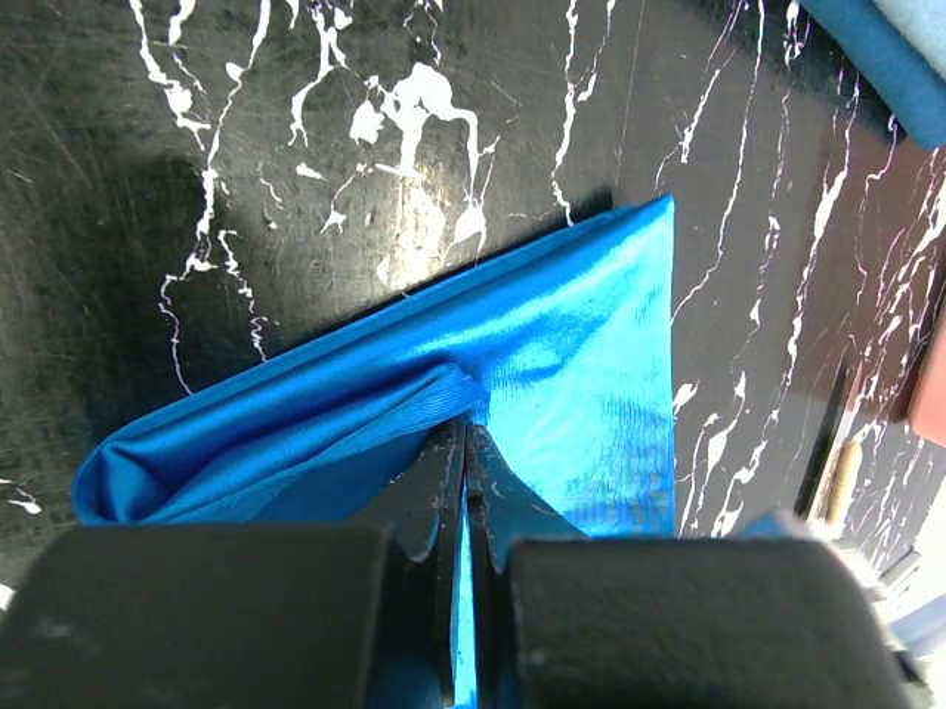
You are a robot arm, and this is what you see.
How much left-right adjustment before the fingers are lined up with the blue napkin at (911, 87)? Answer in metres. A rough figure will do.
0.16 metres to the right to line up with the blue napkin at (911, 87).
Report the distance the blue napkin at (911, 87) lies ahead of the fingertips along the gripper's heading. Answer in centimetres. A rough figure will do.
13 centimetres.
